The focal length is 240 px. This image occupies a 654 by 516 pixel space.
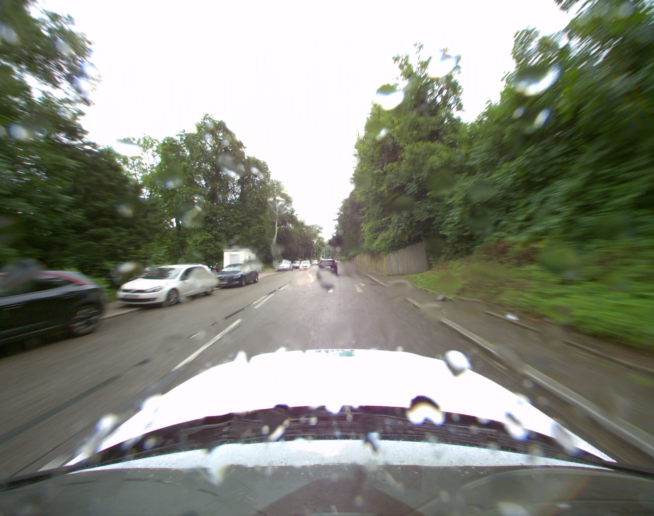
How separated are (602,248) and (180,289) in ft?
41.1

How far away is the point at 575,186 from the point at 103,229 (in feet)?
51.1

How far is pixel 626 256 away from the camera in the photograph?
458 cm

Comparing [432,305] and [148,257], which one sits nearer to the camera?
[432,305]

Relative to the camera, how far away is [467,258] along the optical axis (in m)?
11.2

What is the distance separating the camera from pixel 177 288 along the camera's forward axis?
31.0 ft

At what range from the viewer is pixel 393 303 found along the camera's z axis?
8.32 m

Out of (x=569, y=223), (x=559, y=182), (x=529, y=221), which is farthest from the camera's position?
(x=529, y=221)

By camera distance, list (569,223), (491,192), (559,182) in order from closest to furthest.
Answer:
(569,223), (559,182), (491,192)

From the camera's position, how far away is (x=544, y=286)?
5.23 meters

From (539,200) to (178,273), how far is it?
1258 centimetres

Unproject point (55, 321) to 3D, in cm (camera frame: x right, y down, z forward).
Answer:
(-559, 130, 495)

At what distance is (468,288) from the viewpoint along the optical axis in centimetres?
804

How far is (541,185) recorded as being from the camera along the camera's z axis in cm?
822

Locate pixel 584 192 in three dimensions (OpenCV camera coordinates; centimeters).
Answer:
(620, -154, 601)

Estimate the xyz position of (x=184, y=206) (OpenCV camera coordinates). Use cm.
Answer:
(-1988, -667, 3300)

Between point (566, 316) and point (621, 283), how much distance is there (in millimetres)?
1095

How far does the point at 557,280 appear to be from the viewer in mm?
5206

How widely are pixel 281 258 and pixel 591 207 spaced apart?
44.8 meters

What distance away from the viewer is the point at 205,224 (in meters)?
35.2

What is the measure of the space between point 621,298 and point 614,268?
1216mm

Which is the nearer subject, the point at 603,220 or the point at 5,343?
the point at 5,343

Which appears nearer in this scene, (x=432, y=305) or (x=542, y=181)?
(x=432, y=305)
